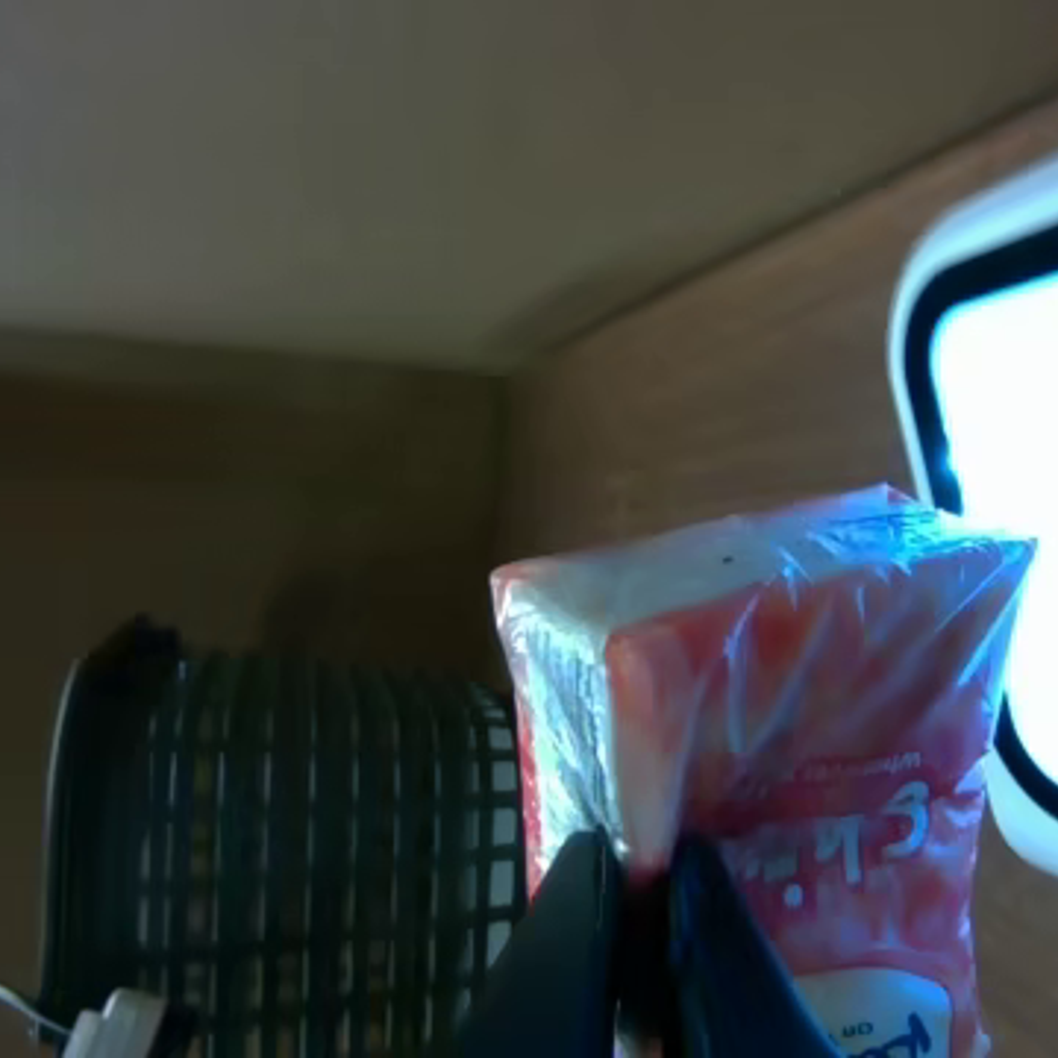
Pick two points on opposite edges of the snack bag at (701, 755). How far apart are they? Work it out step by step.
Physical size ≈ 4.8 cm
Opposite edges: (521, 739), (983, 781)
Size in pixels = √((983 - 521)² + (781 - 739)²) = 464 px
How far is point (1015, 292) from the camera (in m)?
0.131
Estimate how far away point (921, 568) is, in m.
0.089
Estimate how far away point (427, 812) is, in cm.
52.6
